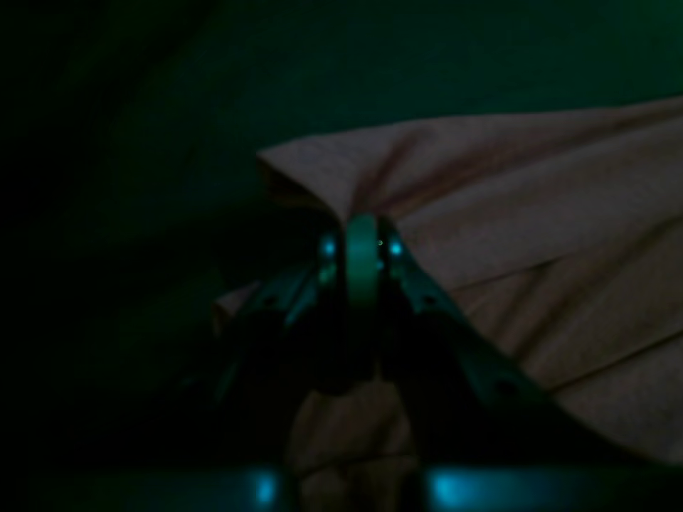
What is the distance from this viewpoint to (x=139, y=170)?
178mm

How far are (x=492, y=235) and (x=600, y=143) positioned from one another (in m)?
0.103

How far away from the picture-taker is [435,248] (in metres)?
0.191

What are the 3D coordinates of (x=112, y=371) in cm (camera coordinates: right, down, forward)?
(-10.2, 5.1, 17.4)

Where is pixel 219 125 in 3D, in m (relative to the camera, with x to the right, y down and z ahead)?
(-0.058, -0.062, 0.187)

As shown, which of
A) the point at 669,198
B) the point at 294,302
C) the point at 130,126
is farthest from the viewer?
the point at 669,198

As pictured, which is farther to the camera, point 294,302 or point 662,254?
point 662,254

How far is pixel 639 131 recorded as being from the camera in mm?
244

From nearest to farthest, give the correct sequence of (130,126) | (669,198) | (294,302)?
(294,302) → (130,126) → (669,198)

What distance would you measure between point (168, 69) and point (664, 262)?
31.2cm

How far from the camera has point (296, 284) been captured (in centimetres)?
9.2

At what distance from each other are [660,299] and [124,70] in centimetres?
33.1

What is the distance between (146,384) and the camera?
176 millimetres

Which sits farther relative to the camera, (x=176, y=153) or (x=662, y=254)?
(x=662, y=254)

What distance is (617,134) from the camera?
240mm

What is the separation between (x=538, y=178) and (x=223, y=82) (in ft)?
0.565

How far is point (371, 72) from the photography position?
0.205 m

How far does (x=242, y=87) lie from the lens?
19.0 centimetres

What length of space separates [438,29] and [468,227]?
0.372ft

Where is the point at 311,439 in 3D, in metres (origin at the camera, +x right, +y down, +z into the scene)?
(-0.015, 0.091, 0.190)

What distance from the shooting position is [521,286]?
217mm

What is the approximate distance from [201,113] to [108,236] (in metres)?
0.070
